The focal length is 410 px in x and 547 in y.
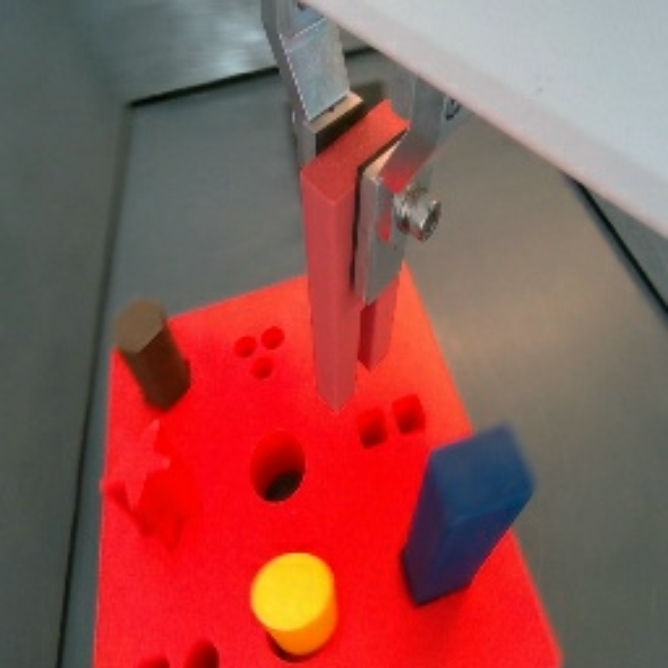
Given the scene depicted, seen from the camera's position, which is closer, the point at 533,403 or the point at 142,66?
the point at 533,403

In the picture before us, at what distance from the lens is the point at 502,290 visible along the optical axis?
1.218 ft

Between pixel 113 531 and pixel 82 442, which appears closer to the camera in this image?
pixel 113 531

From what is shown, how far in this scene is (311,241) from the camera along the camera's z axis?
0.419ft

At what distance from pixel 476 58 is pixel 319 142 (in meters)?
0.06

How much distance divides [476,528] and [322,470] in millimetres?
120

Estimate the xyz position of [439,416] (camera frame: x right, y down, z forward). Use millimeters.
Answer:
(73, 38, 263)

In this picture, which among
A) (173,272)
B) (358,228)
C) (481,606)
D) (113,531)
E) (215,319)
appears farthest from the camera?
(173,272)

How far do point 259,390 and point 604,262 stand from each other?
33.2 cm

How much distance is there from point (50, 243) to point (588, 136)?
1.406 ft

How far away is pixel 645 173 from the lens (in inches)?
2.23

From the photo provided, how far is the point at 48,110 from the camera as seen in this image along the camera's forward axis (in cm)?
43.5

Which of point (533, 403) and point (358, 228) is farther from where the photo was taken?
point (533, 403)

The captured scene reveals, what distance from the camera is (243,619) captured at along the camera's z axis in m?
0.21

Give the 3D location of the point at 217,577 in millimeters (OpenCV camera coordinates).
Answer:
(-60, 101, 226)

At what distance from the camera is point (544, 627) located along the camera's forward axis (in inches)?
8.09

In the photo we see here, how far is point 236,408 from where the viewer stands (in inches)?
10.81

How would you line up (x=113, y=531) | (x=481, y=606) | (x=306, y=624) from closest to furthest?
(x=306, y=624) < (x=481, y=606) < (x=113, y=531)

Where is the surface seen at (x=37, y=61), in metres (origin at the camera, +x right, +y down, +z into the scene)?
(-0.323, -0.232, 0.454)

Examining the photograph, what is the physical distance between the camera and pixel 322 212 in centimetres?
11.7

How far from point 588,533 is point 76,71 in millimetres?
632

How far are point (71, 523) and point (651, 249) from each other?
50.5cm

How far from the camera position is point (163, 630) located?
0.22 metres
